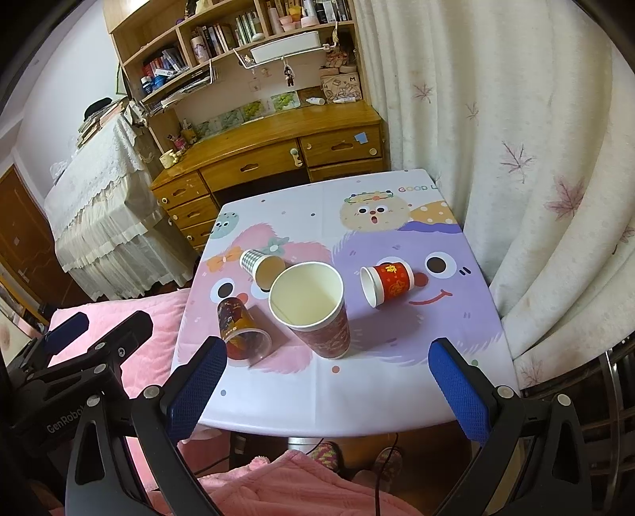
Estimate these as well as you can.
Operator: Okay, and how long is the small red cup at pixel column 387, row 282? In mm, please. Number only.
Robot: 101
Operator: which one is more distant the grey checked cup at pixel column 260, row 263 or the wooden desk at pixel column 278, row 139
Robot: wooden desk
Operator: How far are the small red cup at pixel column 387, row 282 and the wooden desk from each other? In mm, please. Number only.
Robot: 870
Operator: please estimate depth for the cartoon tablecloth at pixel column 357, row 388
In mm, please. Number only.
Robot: 366
